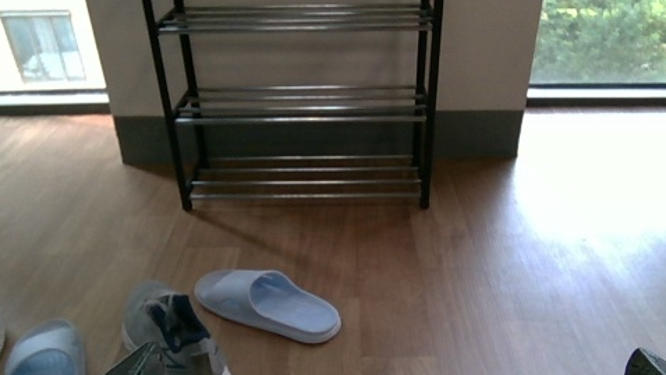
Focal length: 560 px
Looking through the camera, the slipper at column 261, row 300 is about 0.83 m away.
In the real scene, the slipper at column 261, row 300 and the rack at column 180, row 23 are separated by 0.59 m, point to point.
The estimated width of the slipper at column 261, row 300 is 0.09 m.
